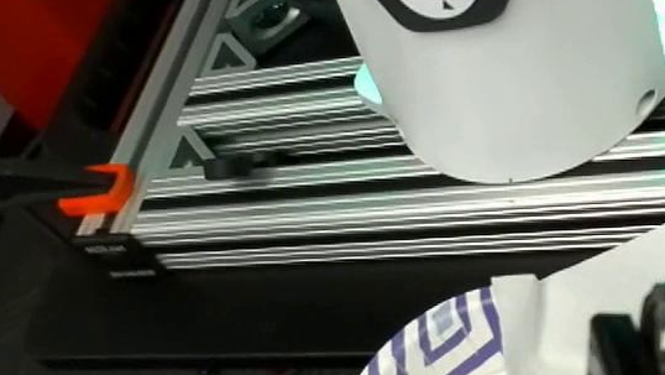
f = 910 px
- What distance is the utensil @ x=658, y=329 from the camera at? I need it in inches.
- 5.9 inches
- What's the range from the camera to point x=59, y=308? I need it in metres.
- 0.546 metres
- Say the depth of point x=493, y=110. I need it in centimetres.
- 38.2 centimetres
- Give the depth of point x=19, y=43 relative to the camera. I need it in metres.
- 1.888 metres
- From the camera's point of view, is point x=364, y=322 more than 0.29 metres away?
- yes
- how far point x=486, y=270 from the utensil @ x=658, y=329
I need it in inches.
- 11.1 inches
